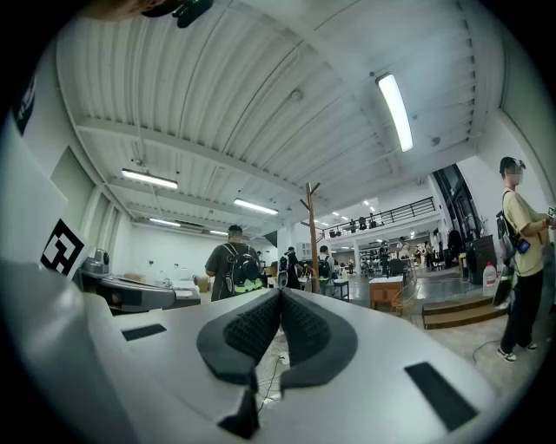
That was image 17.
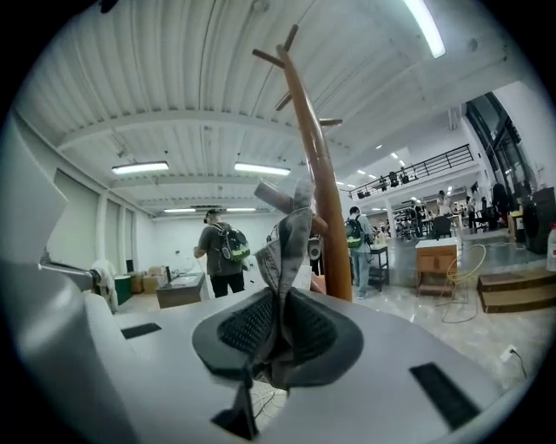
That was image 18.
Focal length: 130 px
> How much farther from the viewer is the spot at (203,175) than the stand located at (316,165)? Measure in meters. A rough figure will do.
2.9
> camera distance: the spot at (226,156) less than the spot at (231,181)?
Yes
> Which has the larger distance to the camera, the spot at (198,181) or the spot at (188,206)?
spot at (188,206)
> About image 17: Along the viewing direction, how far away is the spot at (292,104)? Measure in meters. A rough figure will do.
1.3
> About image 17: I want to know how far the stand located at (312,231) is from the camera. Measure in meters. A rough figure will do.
0.8
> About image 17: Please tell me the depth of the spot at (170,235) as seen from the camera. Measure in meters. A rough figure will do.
4.5
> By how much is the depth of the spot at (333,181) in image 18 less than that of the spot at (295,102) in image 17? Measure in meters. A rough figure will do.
1.1
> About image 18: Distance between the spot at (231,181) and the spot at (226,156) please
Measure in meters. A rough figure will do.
1.0
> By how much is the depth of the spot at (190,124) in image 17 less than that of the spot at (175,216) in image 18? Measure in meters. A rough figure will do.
3.3
